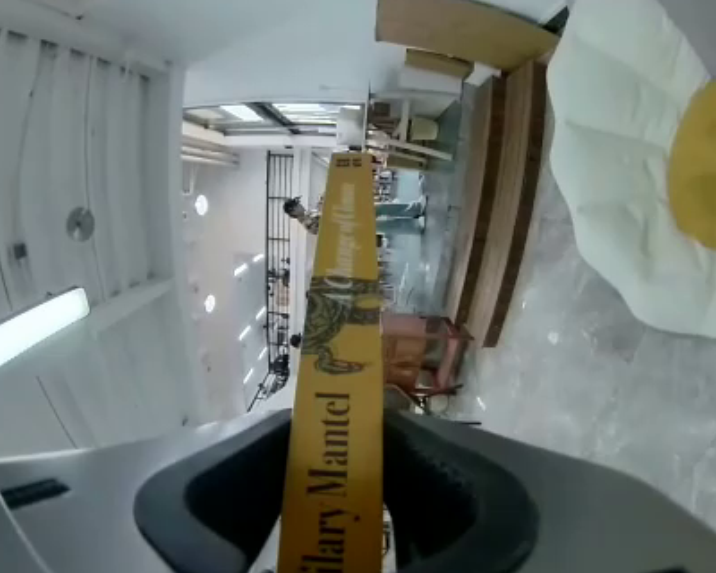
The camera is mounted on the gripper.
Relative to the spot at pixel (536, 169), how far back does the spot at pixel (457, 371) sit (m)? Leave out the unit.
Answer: 0.85
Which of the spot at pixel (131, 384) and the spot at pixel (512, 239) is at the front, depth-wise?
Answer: spot at pixel (512, 239)
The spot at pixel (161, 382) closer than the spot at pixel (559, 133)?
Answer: nope
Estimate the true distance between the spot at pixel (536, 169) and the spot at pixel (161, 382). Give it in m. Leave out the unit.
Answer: 3.96
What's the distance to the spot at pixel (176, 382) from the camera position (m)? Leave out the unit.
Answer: 2.84
